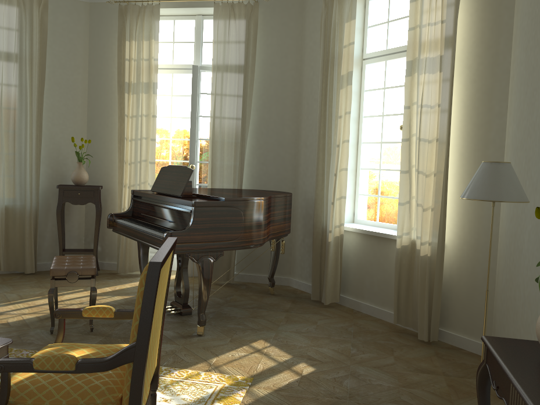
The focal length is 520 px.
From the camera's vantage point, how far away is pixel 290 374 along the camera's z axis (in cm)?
368

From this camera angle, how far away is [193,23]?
6740 mm

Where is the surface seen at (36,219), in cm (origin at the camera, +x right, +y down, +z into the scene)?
(-291, 21, 640)

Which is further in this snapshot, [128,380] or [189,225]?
[189,225]

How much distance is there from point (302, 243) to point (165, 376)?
2.97 metres

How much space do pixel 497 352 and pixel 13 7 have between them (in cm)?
626

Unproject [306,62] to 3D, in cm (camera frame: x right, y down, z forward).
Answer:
(43, -167, 612)

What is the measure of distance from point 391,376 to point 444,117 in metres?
2.15

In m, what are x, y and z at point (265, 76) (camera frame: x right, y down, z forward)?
(-0.05, -1.54, 6.29)

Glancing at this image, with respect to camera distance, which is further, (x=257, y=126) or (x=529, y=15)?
(x=257, y=126)

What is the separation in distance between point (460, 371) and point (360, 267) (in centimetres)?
169

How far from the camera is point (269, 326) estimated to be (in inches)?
187

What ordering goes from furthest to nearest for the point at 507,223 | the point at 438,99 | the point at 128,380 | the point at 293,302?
1. the point at 293,302
2. the point at 438,99
3. the point at 507,223
4. the point at 128,380

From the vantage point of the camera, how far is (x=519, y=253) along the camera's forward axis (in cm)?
356

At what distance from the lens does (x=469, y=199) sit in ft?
9.84

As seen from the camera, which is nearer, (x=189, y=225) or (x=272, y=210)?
(x=189, y=225)

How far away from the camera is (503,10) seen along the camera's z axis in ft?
13.4

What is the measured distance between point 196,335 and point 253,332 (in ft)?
1.65

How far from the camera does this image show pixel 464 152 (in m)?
4.37

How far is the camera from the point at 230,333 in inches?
177

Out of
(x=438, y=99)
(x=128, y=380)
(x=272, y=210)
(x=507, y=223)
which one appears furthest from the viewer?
(x=272, y=210)

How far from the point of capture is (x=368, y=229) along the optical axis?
5.35m

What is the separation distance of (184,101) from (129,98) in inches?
29.2
